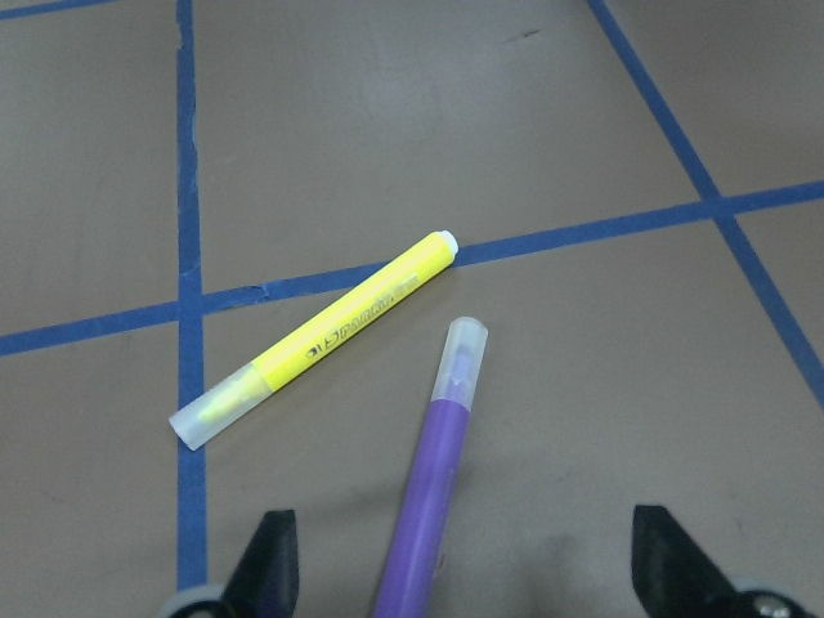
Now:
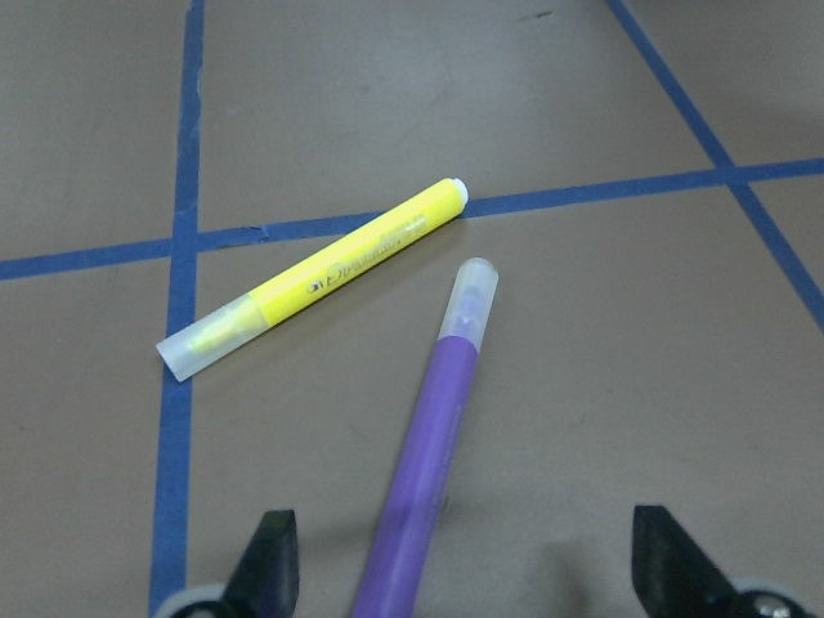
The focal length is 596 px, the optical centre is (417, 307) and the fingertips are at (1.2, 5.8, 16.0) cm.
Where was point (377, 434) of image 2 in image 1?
[377, 494]
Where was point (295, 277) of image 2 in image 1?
[294, 343]
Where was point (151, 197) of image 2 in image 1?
[156, 258]
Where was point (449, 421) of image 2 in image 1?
[443, 483]
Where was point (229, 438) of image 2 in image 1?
[241, 504]
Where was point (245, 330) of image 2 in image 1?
[250, 397]
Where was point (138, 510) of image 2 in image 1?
[162, 576]
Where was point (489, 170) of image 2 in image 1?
[479, 214]
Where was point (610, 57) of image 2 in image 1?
[599, 80]
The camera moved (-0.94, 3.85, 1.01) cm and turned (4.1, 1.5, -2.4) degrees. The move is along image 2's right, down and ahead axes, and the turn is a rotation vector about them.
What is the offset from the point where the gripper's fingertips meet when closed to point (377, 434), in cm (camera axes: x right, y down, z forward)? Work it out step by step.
Match in image 1: (377, 494)
Lens distortion: small
Corrected for the turn = (377, 494) rotated by (-4.1, -1.5, 2.4) degrees = (351, 540)
Disparity in y = 540 - 434 = 106 px
Pixels from centre = 540 - 307 = 233 px
Depth = (focal length * move down - pixels from centre * move ahead) / disparity = (596 * 3.85 - 233 * 1.01) / 106 = (2294.6 - 235.33) / 106 = 2059.27 / 106 = 19.4 cm
Right of the camera = (x - centre x) * depth / focal length = (377 - 417) * 19.4 / 596 = -1.3 cm
Down from the camera = (y - centre y) * depth / focal length = (434 - 307) * 19.4 / 596 = 4.1 cm
From the fingertips = (right, down, depth) - fingertips = (-1.3, 4.1, 19.4) - (1.2, 5.8, 16.0) = (-2.5, -1.7, 3.4) cm
Between the fingers? no
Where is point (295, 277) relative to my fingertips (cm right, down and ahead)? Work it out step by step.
Match in image 1: (294, 343)
Lens distortion: small
Corrected for the turn = (294, 343) rotated by (-4.1, -1.5, 2.4) degrees = (274, 381)
Disparity in y = 381 - 277 = 104 px
Pixels from centre = 381 - 307 = 74 px
Depth = (focal length * move down - pixels from centre * move ahead) / disparity = (596 * 3.85 - 74 * 1.01) / 104 = (2294.6 - 74.74) / 104 = 2219.86 / 104 = 21.3 cm
Right of the camera = (x - centre x) * depth / focal length = (295 - 417) * 21.3 / 596 = -4.4 cm
Down from the camera = (y - centre y) * depth / focal length = (277 - 307) * 21.3 / 596 = -1.1 cm
From the fingertips = (right, down, depth) - fingertips = (-4.4, -1.1, 21.3) - (1.2, 5.8, 16.0) = (-5.6, -6.9, 5.3) cm
Between the fingers? no
